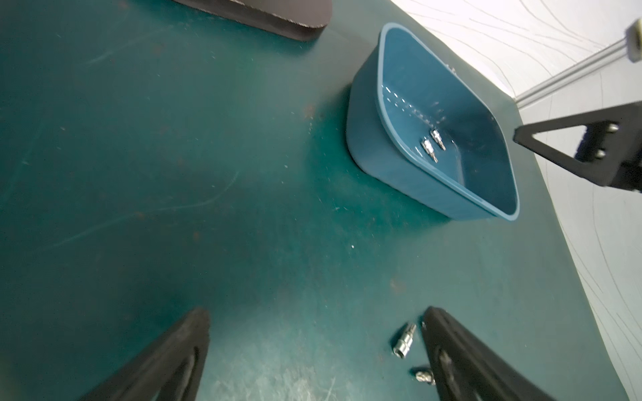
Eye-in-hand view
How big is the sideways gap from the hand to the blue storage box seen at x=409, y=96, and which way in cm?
12.4 centimeters right.
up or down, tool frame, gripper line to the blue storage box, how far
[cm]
6.2 centimeters up.
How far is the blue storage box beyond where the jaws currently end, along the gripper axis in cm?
26.7 centimeters.
